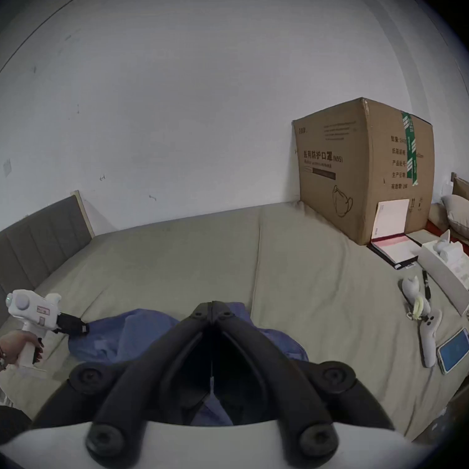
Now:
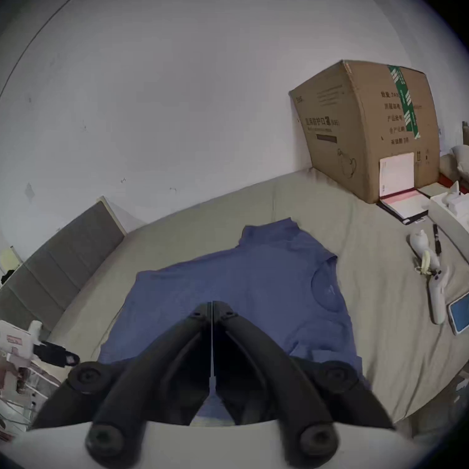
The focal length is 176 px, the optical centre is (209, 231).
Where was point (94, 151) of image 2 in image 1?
[80, 140]
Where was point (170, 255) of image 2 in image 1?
[138, 270]
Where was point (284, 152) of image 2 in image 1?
[275, 181]
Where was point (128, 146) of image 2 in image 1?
[116, 142]
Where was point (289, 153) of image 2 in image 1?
[280, 182]
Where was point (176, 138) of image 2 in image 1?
[167, 145]
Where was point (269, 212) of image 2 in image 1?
[255, 240]
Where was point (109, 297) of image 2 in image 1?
[64, 306]
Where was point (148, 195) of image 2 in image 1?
[125, 200]
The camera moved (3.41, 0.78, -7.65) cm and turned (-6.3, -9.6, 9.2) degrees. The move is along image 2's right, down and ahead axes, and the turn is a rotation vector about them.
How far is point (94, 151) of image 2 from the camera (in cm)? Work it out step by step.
Match in image 1: (80, 140)
Lens distortion: too large to triangulate
Depth: about 107.3 cm
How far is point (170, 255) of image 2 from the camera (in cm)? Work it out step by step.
Match in image 1: (138, 270)
Lens distortion: too large to triangulate
Depth: about 74.3 cm
